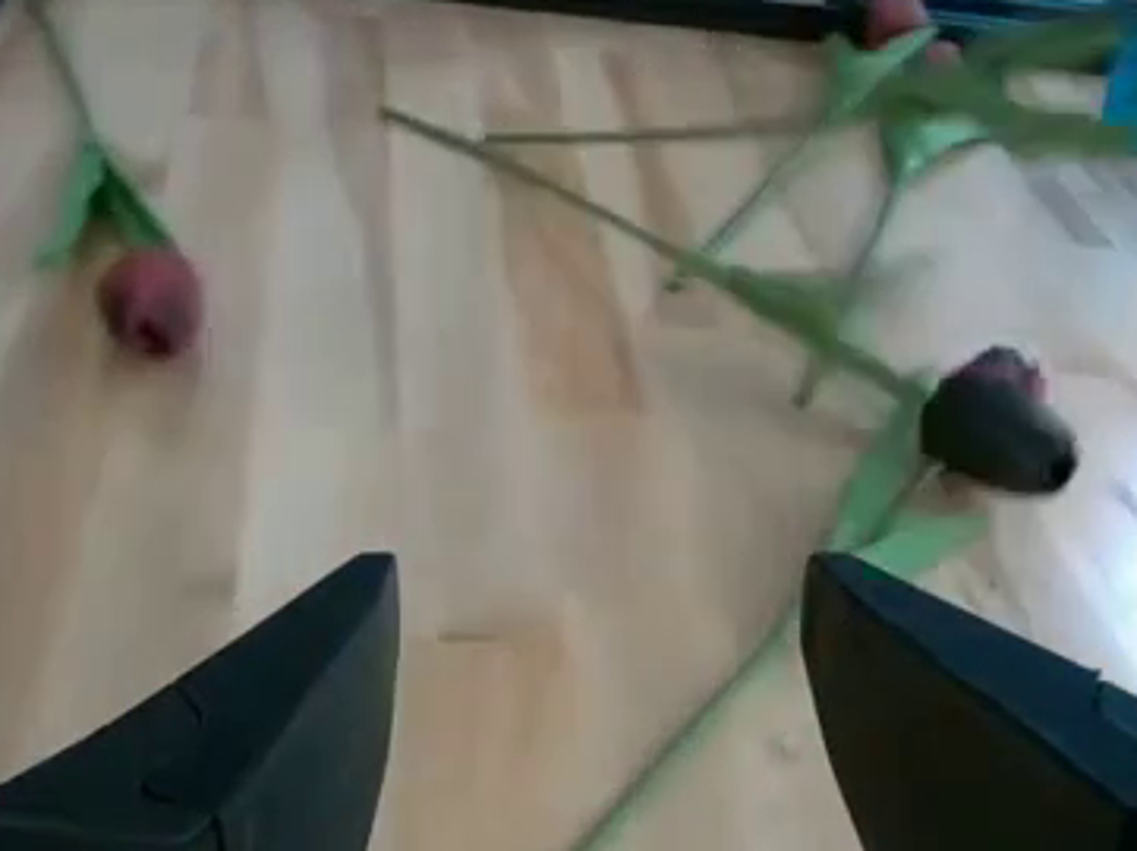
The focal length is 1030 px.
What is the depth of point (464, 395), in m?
0.349
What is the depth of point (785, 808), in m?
0.259
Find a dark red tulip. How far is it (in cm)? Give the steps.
Pixel: (146, 294)
Edge pixels: (151, 247), (151, 357)
Span in pixels = 357 - 247 = 110 px
Actual span: about 3.6 cm
Distance = focal length * actual span / span in pixels = 1030 * 3.6 / 110 = 33.7 cm
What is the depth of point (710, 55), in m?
0.582
